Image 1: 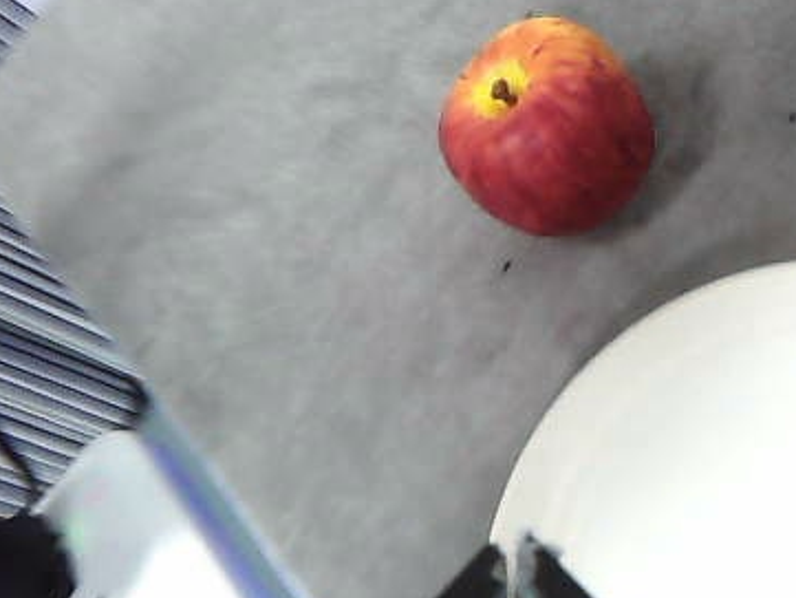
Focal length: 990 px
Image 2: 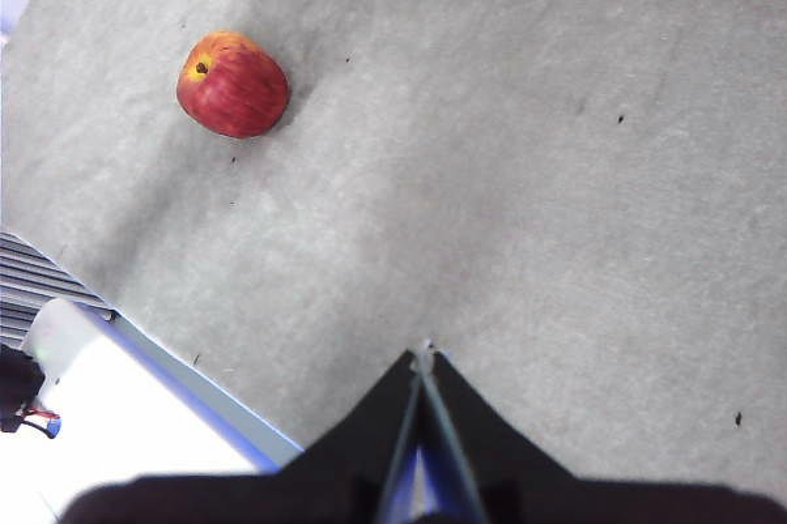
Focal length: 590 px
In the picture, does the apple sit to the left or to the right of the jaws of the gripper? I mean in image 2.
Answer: left
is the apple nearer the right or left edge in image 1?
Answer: right
